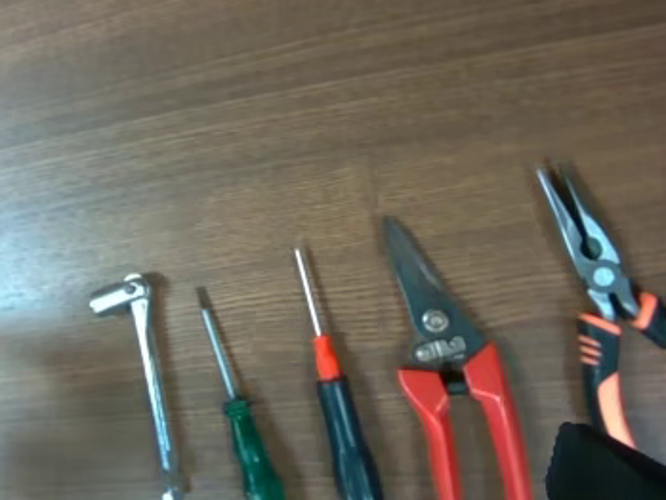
* **range the surface at x=65, y=304 to the surface at x=12, y=470:** 10.7 centimeters.
* **the surface at x=12, y=470 depth (from camera):** 35.7 centimeters.
* **the surface at x=598, y=41–the surface at x=205, y=126 distance:** 21.3 centimeters.
* **the surface at x=205, y=126 depth (from camera):** 35.2 centimeters.
* **sensor-to-surface at x=598, y=41 distance:** 33.2 centimeters.
* **spatial distance the surface at x=33, y=418 to the surface at x=464, y=483:** 24.8 centimeters.
* **the surface at x=65, y=304 depth (from camera):** 35.7 centimeters.
* **the surface at x=287, y=399 z-depth:** 34.3 centimeters.
